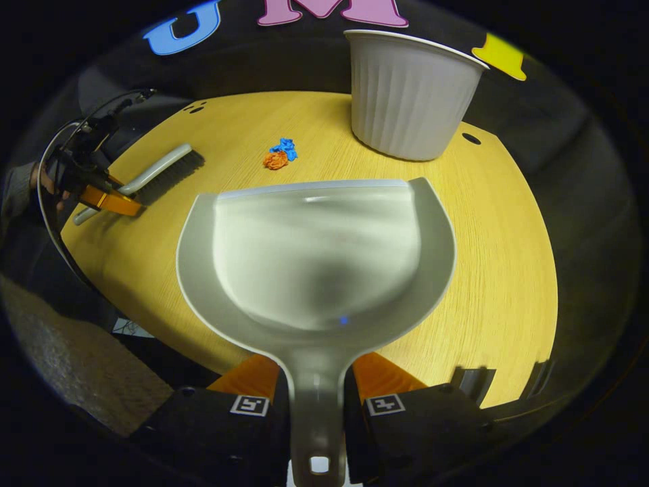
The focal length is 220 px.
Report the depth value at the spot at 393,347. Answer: About 182 mm.
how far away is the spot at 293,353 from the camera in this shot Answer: About 112 mm.
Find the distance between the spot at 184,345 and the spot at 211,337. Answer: About 40 mm.
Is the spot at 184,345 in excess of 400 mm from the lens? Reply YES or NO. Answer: NO.
